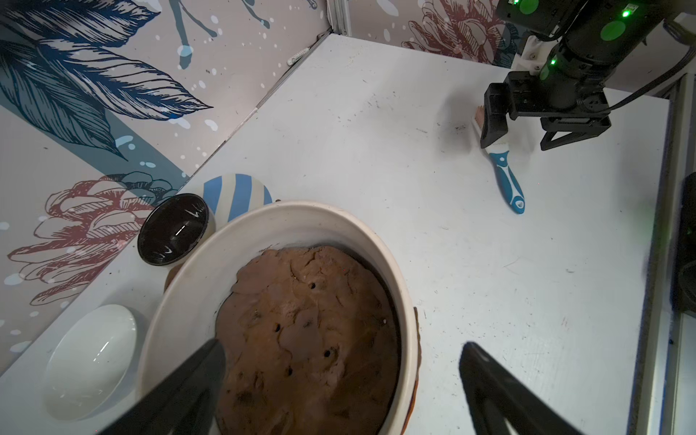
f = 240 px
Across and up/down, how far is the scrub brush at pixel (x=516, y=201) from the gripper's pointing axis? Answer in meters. right 0.253 m / down 0.060 m
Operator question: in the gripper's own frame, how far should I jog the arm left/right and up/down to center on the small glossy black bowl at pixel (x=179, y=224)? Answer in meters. left 0.271 m / down 0.111 m
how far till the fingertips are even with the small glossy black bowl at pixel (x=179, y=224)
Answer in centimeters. 29.1 cm
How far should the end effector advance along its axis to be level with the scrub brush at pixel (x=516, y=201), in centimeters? 26.3 cm
